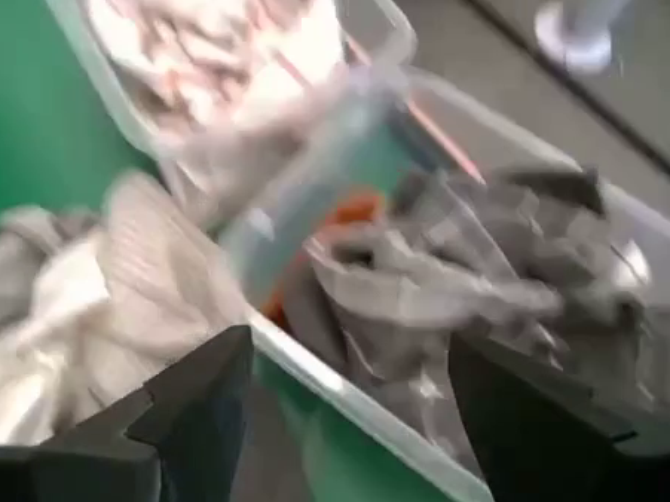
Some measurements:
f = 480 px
Left of the end effector or right of it, where's the cloth near <495, 259>?
Answer:
Right
